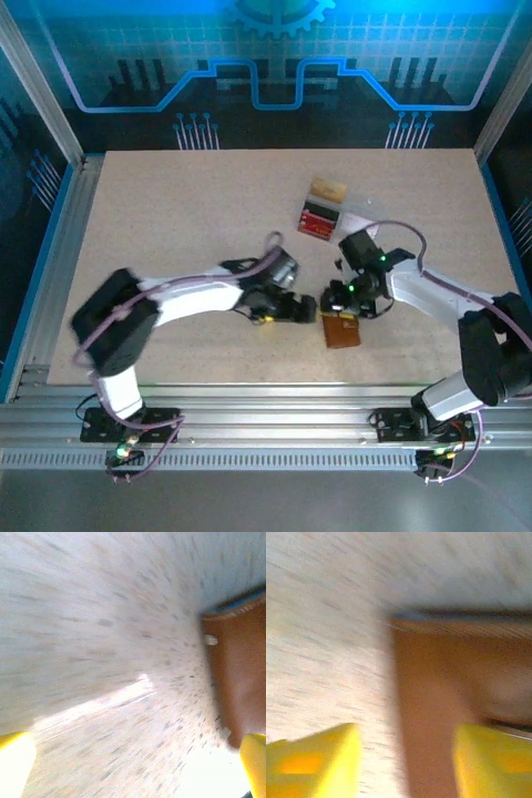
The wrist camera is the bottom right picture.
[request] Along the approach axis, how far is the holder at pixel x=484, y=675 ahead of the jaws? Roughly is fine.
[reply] 3 cm more.
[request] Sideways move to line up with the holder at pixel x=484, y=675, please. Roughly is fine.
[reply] Something like 3 cm to the right.
